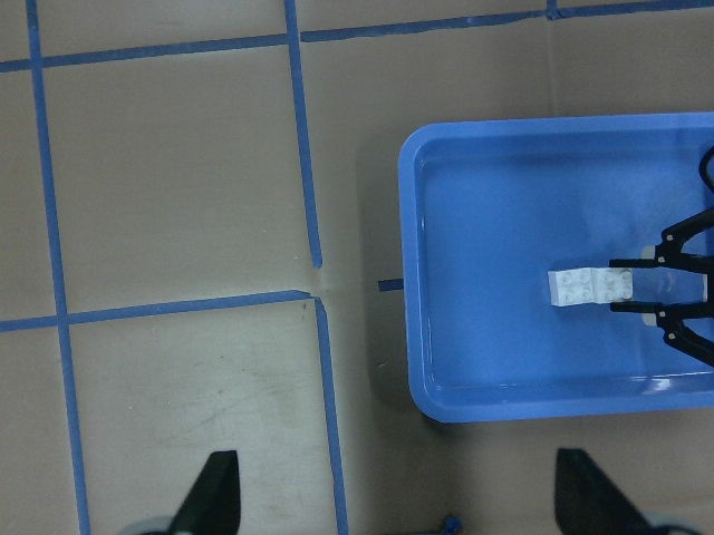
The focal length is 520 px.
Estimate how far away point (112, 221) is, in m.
0.48
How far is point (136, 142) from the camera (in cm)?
48.5
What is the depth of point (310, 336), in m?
0.49
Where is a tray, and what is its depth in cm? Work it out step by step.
Pixel: (507, 201)
Edges: (554, 118), (568, 414)
Apparent size = √((568 − 554)² + (414 − 118)²) = 296 px
True size ≈ 26.6 cm
Distance from the camera = focal length × true size / apparent size = 520 × 26.6 / 296 = 46.7 cm
